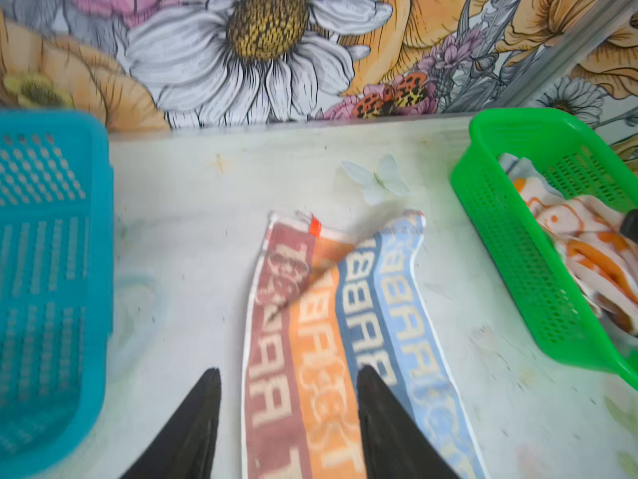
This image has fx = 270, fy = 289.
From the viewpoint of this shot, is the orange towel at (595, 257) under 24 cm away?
No.
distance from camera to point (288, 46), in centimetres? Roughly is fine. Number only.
36
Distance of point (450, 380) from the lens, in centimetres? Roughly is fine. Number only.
35
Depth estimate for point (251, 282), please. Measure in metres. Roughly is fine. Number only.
0.32
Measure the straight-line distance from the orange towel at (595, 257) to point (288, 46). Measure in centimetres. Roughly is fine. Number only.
48
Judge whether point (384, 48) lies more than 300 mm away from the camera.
Yes.
